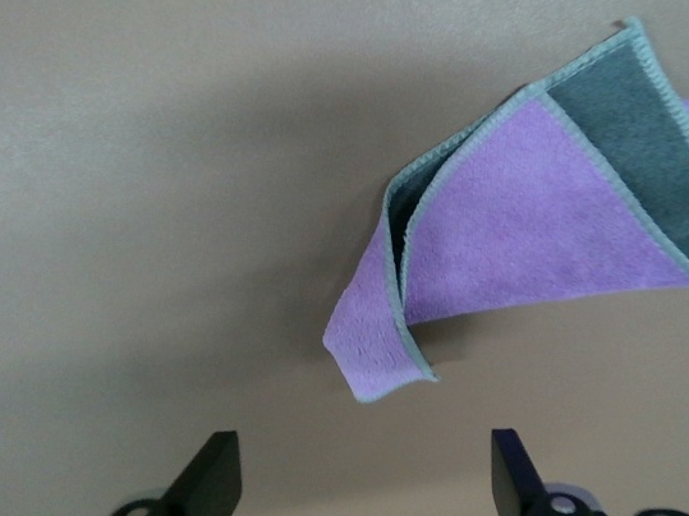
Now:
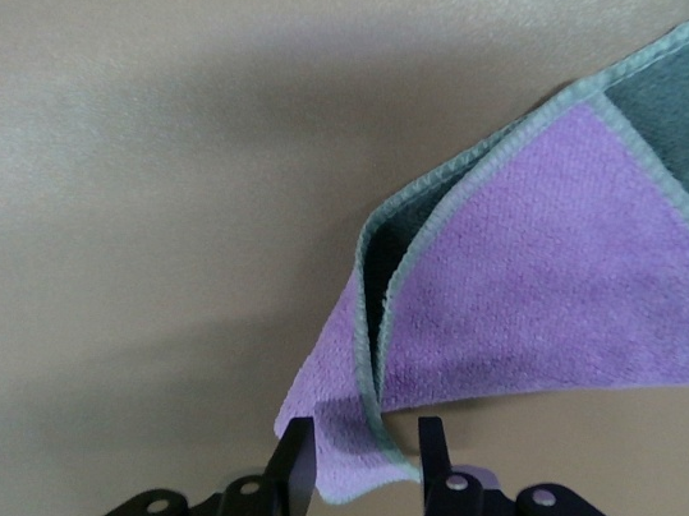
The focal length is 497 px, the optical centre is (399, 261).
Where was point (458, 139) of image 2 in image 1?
[450, 126]
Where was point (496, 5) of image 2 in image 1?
[473, 35]
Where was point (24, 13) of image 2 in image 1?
[146, 45]
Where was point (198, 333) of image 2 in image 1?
[260, 277]
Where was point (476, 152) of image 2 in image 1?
[463, 134]
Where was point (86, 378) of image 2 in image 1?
[171, 317]
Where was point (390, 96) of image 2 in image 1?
[403, 97]
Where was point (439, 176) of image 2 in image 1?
[438, 152]
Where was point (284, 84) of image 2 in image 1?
[329, 91]
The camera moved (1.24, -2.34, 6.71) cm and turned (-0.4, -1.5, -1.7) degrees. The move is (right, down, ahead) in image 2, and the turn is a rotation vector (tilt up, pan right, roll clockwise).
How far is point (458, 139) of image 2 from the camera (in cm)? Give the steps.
Same point in image 1: (450, 126)
Lens distortion: small
Without the rotation = (450, 126) rotated by (0.4, 1.5, 1.7) degrees = (467, 124)
Shift in y = 124 - 139 = -15 px
Pixels from centre = 124 - 261 = -137 px
Depth = (focal length * move down - pixels from centre * move ahead) / shift = (497 * (-2.34) - (-137) * 6.71) / (-15) = (-1162.98 - (-919.27)) / (-15) = -243.71 / (-15) = 16.2 cm
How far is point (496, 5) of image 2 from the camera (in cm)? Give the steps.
Same point in image 1: (473, 35)
Lens distortion: small
Without the rotation = (473, 35) rotated by (0.4, 1.5, 1.7) degrees = (493, 32)
Shift in y = 32 - 5 = 27 px
Pixels from centre = 32 - 261 = -229 px
Depth = (focal length * move down - pixels from centre * move ahead) / shift = (497 * (-2.34) - (-229) * 6.71) / 27 = (-1162.98 - (-1536.59)) / 27 = 373.61 / 27 = 13.8 cm
